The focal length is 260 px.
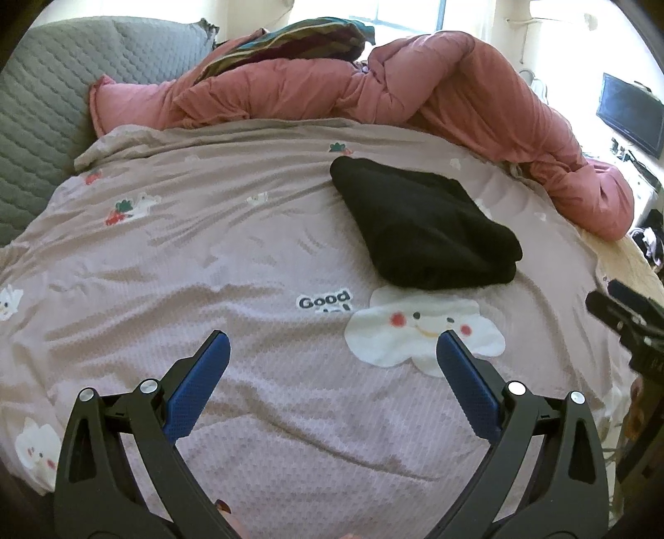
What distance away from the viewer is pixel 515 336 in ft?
0.661

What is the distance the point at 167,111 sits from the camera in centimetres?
47.2

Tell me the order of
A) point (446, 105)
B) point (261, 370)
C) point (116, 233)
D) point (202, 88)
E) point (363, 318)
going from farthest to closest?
1. point (446, 105)
2. point (202, 88)
3. point (116, 233)
4. point (363, 318)
5. point (261, 370)

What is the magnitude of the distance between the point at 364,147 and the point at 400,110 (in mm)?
152

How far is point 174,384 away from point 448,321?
0.216 m

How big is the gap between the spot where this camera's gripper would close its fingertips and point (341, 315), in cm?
7.0

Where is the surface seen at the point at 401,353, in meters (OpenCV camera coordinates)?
(0.055, 0.070, 0.188)

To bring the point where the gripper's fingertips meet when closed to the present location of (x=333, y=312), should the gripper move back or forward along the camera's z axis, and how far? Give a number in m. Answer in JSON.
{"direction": "forward", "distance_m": 0.073}

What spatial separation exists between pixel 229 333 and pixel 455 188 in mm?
360

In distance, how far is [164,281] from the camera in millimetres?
219

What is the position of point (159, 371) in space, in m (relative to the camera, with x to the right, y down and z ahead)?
(-0.127, 0.079, 0.146)

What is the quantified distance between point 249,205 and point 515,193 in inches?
23.13

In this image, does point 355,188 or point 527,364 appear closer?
point 527,364

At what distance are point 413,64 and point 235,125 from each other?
0.459m

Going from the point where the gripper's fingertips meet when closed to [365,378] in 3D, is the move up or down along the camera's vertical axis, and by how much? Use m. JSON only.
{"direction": "down", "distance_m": 0.047}

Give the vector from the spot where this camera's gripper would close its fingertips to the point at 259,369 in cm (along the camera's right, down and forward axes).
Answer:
(-5.1, 3.9, 3.5)

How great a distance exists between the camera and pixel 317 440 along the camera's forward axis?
0.132 meters

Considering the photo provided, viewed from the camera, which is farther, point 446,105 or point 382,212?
point 446,105

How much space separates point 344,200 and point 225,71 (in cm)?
54.0

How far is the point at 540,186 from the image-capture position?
51.3 centimetres

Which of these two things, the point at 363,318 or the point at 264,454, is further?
the point at 363,318

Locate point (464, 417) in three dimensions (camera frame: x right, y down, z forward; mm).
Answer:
(98, 113, 146)

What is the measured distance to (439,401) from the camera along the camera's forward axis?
0.521 ft

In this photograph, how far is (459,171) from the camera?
1.683 feet

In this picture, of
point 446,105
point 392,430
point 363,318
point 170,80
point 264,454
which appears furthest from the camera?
point 170,80

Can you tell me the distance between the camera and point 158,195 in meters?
0.333

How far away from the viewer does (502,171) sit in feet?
1.861
